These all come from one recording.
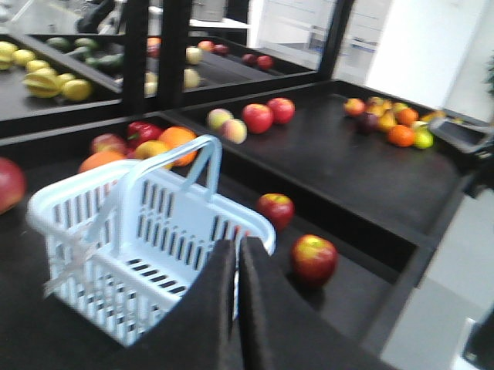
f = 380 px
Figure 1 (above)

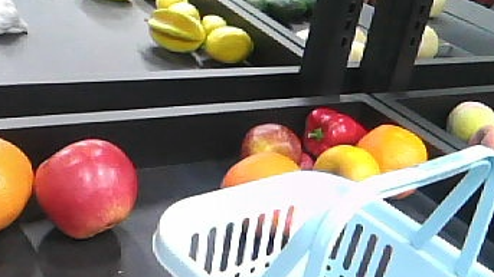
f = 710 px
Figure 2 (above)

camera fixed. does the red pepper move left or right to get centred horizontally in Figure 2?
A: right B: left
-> B
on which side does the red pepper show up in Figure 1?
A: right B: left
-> B
